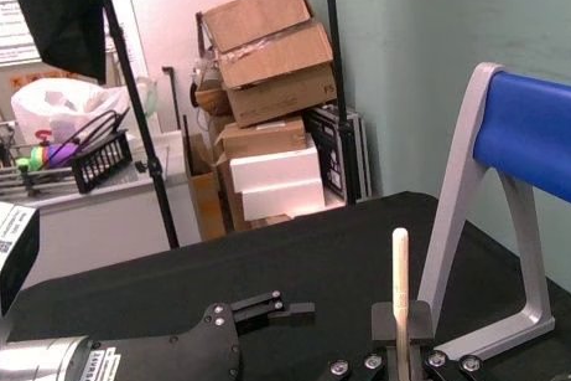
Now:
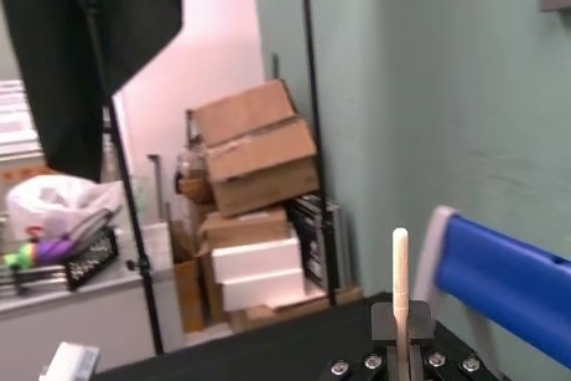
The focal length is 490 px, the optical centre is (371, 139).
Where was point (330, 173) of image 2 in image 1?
[349, 80]
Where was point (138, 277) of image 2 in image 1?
[150, 180]
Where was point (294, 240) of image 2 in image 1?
[312, 149]
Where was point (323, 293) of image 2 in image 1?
[343, 203]
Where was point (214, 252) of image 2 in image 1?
[232, 162]
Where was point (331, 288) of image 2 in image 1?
[351, 197]
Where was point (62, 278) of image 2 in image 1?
[73, 181]
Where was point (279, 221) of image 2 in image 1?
[297, 131]
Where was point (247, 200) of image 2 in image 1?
[263, 109]
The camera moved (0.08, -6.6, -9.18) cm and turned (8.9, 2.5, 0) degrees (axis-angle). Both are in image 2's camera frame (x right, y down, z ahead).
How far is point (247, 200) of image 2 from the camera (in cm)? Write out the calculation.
In image 1: (263, 109)
Lens distortion: small
Without the rotation = (263, 109) rotated by (-8.9, -2.5, 0) degrees = (240, 185)
Parallax in y = 185 - 200 = -15 px
Pixels from centre = 185 - 139 = 46 px
Depth = (focal length · move down - pixels from centre · move ahead) / parallax = (490 · (-6.6) - 46 · (-9.18)) / (-15) = (-3234 - (-422.28)) / (-15) = -2811.72 / (-15) = 187.4 cm
